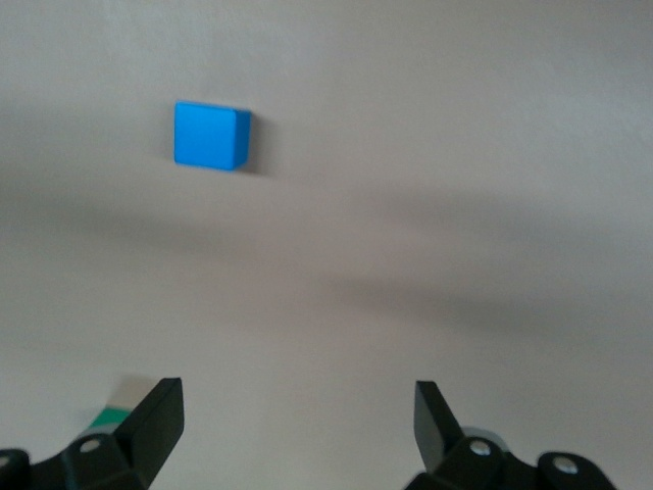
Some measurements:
Input: How long would a straight line from the spot at [449, 435] to the spot at [479, 135] be in millimeters? Just the number.
Output: 298
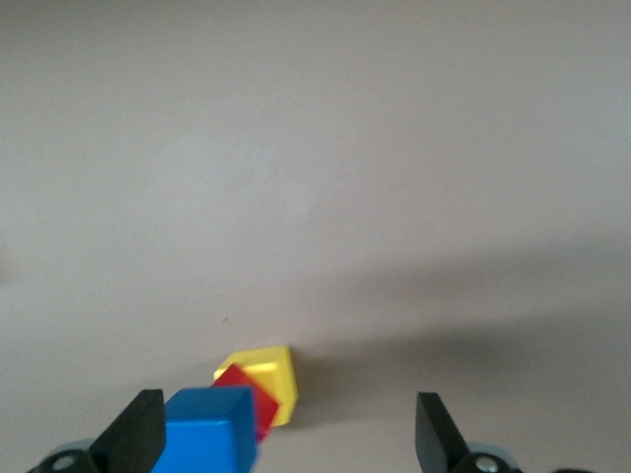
Input: How long would a straight line from the spot at [27, 458] to the spot at [502, 23] be in millimeters? Just the number.
Output: 567
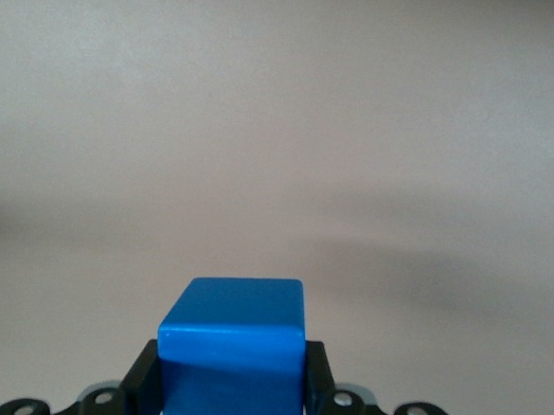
Input: How long would a straight line from the spot at [351, 264] to the spot at [374, 275] be in millimeters? Just the number.
Output: 31
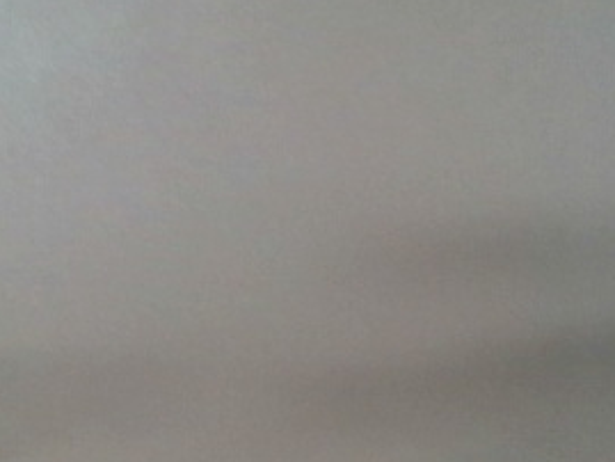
Input: How long would a straight line from the spot at [40, 14] to the spot at [65, 104] be in millimeters? Just the number.
Output: 52
